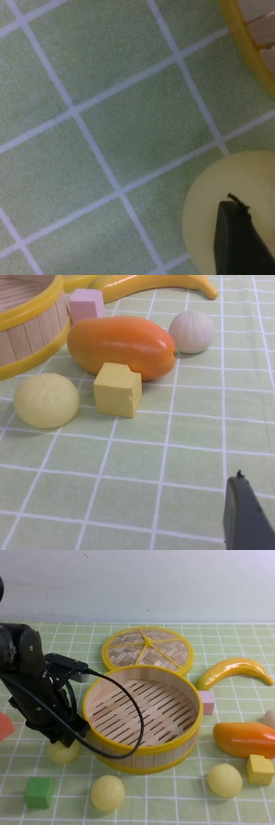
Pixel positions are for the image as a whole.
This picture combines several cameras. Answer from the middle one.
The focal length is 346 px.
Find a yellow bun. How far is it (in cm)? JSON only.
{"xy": [46, 399], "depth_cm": 28.7}
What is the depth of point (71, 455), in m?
0.282
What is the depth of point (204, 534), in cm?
22.7
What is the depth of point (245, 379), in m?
0.343
